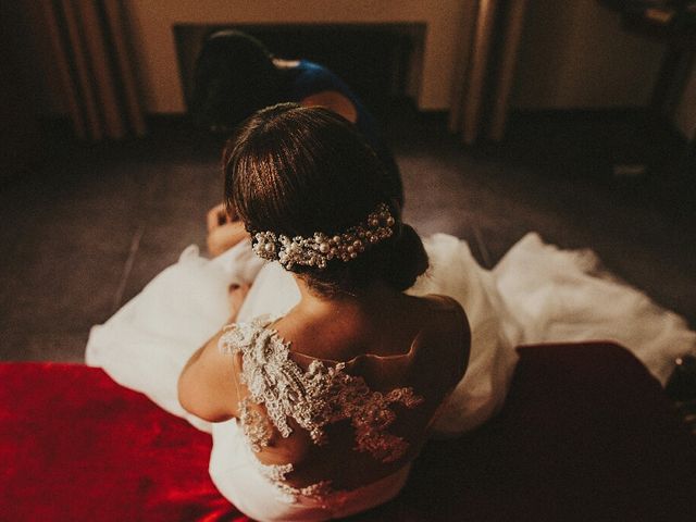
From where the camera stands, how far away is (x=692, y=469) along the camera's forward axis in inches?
46.6

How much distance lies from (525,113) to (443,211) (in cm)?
132

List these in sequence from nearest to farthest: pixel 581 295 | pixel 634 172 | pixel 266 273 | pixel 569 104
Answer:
pixel 266 273 < pixel 581 295 < pixel 634 172 < pixel 569 104

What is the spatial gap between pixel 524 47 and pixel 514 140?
551 millimetres

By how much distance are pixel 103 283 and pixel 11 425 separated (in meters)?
1.15

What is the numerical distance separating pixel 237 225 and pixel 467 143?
2.17 metres

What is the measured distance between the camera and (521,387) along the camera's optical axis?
4.50ft

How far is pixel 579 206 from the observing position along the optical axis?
9.49ft

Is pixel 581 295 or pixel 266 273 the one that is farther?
pixel 581 295

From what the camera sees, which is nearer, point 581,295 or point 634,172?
point 581,295

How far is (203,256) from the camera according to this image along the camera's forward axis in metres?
2.46

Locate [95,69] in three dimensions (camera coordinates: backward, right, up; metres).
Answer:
(-3.16, -1.39, 1.05)

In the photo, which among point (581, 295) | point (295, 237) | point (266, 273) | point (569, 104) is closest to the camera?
point (295, 237)

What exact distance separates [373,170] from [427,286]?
28.4 inches

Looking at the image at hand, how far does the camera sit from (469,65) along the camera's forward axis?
3.33 metres

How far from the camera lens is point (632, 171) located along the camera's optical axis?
10.2ft

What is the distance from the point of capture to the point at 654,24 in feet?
9.01

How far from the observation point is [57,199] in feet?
9.39

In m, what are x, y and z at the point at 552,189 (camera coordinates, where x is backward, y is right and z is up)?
(-3.04, 1.08, 0.38)

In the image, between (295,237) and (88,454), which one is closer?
(295,237)

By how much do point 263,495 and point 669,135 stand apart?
3.40m

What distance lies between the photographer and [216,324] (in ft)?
5.02

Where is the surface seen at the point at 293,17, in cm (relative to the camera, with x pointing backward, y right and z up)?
(-322, -31, 136)
